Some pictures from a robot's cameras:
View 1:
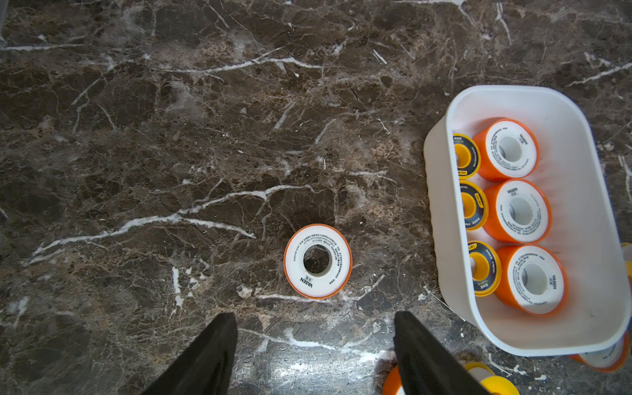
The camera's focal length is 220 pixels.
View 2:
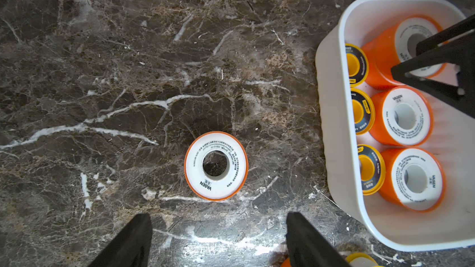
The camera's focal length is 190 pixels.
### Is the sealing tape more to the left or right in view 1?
right

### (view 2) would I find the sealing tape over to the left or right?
right

